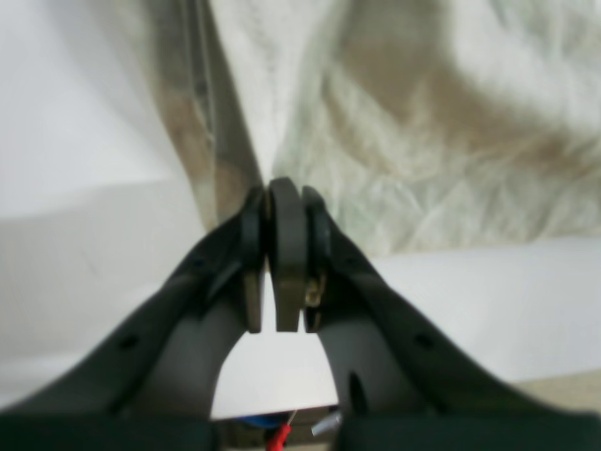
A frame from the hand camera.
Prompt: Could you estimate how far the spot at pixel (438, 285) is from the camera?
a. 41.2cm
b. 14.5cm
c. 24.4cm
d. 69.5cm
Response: b

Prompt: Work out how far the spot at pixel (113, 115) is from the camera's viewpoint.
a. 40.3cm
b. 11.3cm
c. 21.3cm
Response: b

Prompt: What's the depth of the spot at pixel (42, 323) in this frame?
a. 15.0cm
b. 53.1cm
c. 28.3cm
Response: a

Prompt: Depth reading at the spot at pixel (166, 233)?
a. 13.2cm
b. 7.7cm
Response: a

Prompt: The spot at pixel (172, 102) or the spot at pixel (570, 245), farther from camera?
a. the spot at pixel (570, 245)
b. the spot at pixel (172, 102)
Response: a

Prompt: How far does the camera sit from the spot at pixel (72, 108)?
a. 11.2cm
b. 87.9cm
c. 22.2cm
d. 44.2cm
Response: a

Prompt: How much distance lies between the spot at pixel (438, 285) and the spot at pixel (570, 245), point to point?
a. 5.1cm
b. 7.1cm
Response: a

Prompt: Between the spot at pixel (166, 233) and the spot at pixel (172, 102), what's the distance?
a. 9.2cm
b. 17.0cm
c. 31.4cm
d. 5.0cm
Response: d

